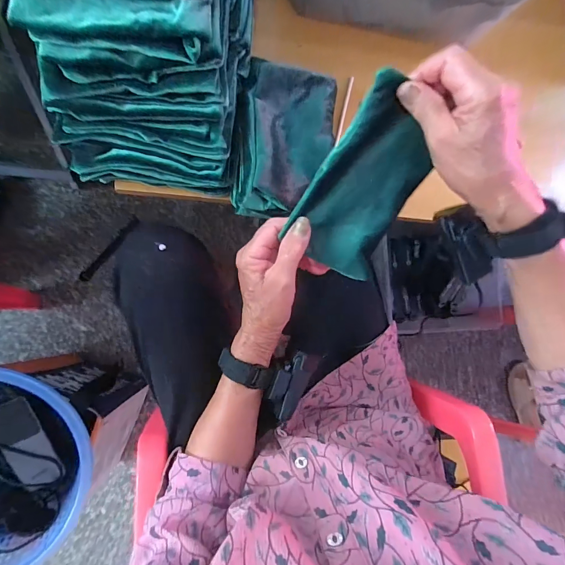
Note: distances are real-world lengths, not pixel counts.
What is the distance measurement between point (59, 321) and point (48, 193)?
0.307 meters

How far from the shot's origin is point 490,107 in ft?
0.828

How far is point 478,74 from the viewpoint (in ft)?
0.844

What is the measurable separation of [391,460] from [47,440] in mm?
456

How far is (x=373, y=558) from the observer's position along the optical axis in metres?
0.229

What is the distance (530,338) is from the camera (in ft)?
1.058

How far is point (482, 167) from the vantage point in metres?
0.265

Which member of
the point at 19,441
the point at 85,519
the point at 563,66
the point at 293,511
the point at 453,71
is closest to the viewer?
the point at 453,71

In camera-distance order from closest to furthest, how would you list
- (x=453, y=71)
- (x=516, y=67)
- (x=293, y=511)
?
(x=453, y=71) < (x=293, y=511) < (x=516, y=67)

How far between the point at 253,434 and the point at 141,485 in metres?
0.130

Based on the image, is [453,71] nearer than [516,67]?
Yes

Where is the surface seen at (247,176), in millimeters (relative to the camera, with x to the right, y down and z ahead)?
(-37, -110, 362)

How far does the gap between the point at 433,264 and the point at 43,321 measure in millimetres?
962

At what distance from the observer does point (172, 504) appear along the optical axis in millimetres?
320

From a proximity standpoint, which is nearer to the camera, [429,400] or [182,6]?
[182,6]

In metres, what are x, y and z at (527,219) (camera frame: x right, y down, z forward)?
(0.195, -0.049, 0.273)

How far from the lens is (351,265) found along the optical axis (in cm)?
32.6

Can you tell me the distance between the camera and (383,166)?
1.055ft

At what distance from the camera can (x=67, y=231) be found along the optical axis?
2.728 feet

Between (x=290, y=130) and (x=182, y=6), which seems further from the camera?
(x=290, y=130)

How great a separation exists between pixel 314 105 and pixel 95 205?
2.211 feet

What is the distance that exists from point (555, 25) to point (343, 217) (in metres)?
0.510

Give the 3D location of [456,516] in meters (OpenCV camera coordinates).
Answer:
(0.133, 0.180, 0.253)
